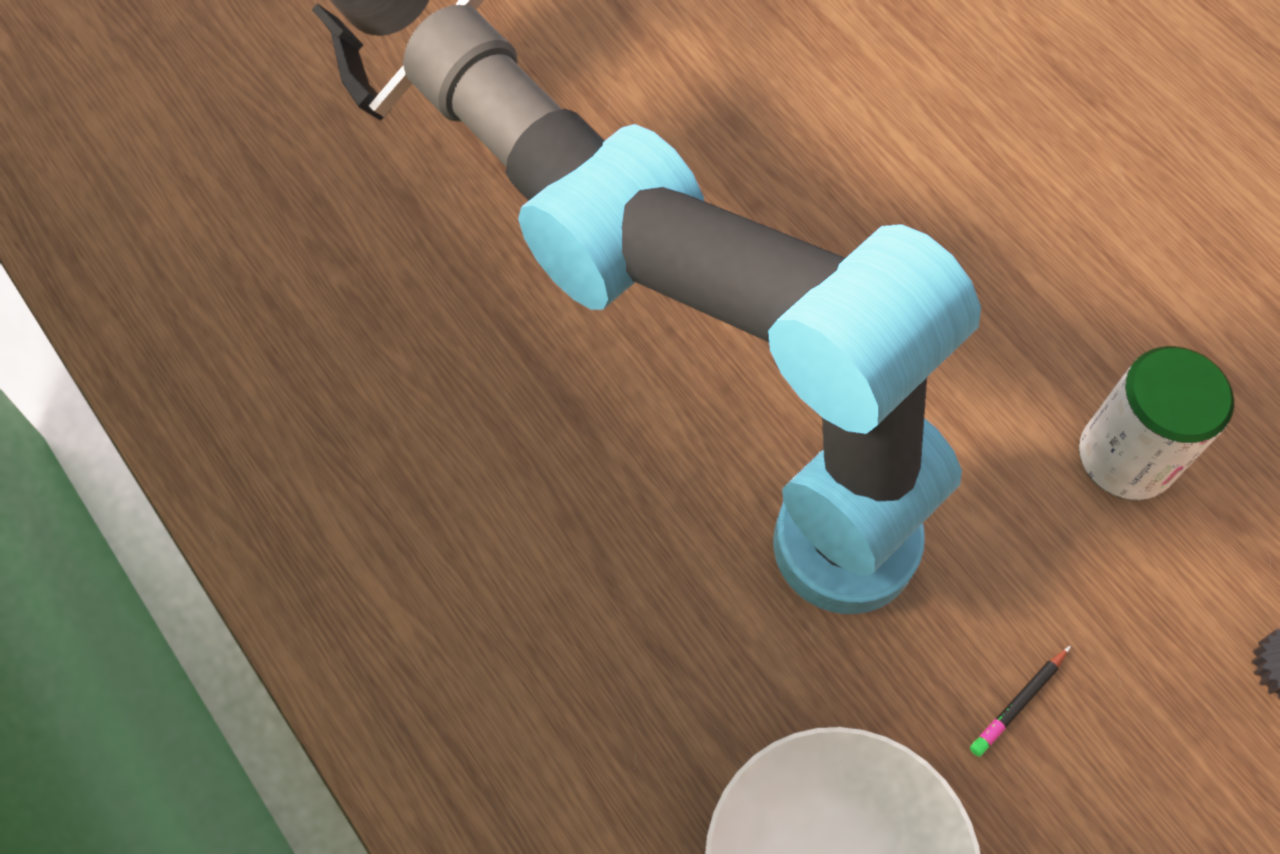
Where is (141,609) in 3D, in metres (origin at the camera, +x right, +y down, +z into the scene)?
(-0.579, 0.212, 1.593)

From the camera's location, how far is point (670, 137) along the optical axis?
3.773ft

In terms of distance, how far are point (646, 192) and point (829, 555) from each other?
27.1cm

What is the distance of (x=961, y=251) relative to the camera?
1.108m

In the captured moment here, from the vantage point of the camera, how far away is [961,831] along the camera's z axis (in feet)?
2.862

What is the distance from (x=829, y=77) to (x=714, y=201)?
16.5 centimetres

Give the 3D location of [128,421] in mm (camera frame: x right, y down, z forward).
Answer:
(-383, -4, 1027)

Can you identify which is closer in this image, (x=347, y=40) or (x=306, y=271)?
(x=347, y=40)

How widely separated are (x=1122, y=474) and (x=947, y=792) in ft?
0.895

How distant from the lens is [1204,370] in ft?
3.088

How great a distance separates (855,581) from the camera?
0.949m

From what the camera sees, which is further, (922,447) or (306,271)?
(306,271)

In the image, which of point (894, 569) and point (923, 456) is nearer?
point (923, 456)

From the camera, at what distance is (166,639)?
1643mm

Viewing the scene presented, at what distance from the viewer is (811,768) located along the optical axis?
2.976 ft

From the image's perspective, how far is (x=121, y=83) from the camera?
116.1 cm

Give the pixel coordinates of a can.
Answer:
(1156, 422)

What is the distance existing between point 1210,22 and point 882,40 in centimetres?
29.5
